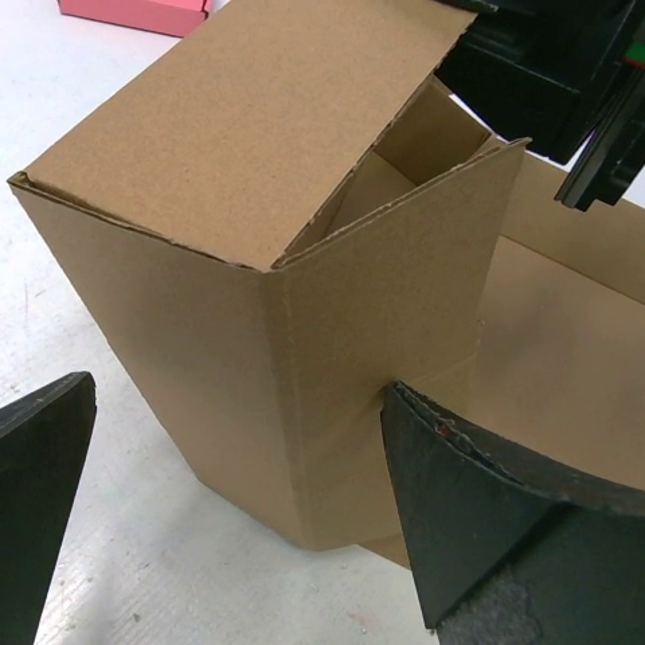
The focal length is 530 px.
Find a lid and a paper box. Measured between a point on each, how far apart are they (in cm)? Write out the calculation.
Lid: at (222, 148), depth ≈ 11.2 cm
Paper box: at (276, 251), depth ≈ 9.5 cm
Difference in the image plane ≈ 2.7 cm
Depth difference = 11.2 - 9.5 = 1.7 cm
Straight-line distance = √(difference in the image plane² + depth difference²) = √(2.7² + 1.7²) = 3.2 cm
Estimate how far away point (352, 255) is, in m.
0.100
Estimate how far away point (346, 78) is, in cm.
12.5
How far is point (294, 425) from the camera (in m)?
0.133
